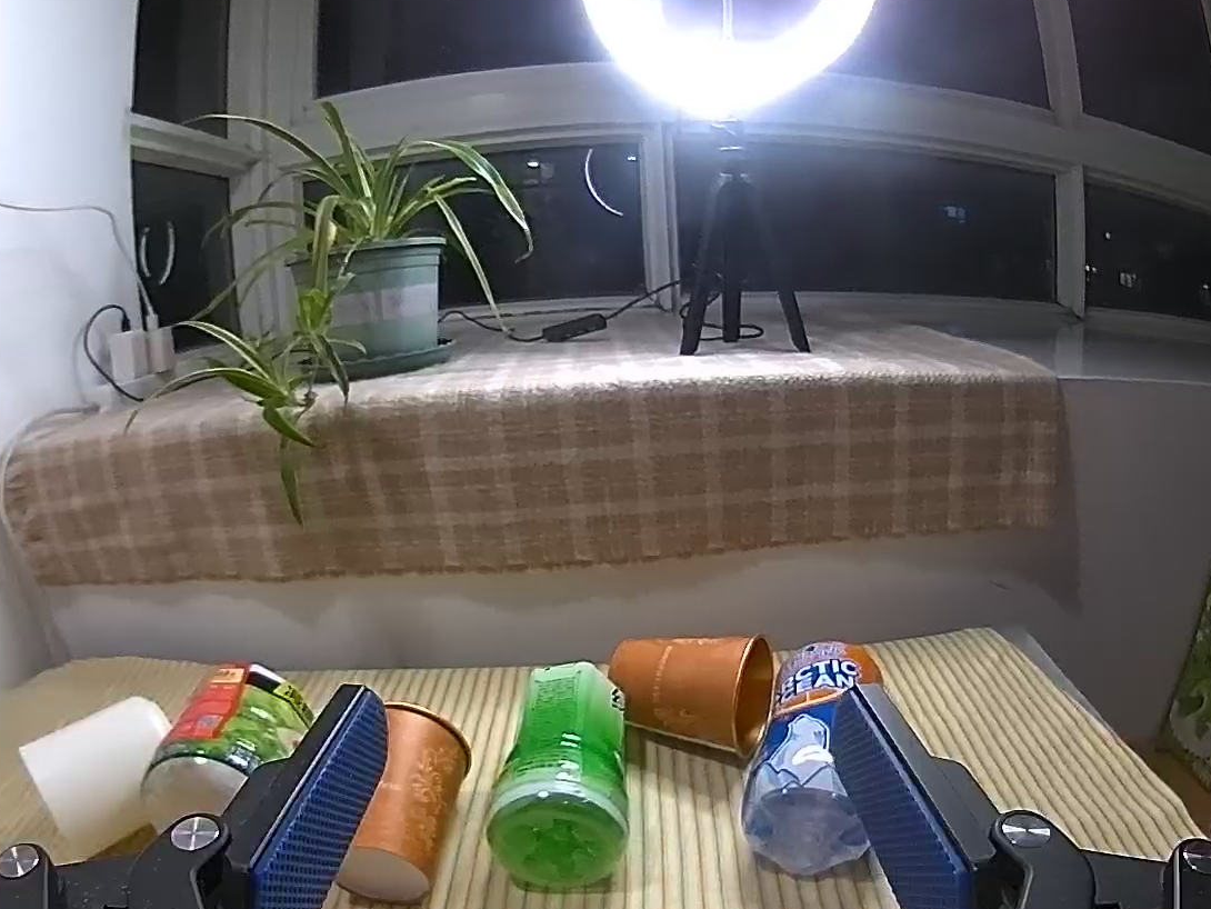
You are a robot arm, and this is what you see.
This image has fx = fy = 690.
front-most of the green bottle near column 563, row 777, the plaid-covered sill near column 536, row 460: the green bottle
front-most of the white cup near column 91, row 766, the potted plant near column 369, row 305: the white cup
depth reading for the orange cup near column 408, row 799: 28 cm
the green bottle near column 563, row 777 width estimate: 6 cm
